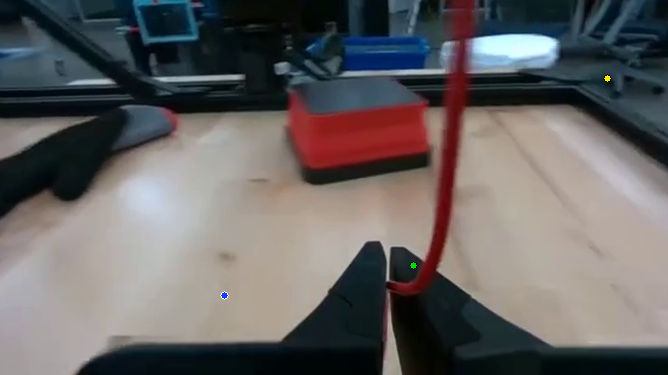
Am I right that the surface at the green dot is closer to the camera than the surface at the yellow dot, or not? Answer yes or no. Yes
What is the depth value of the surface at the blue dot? Approx. 20.6 centimetres
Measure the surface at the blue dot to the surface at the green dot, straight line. Approx. 14.5 centimetres
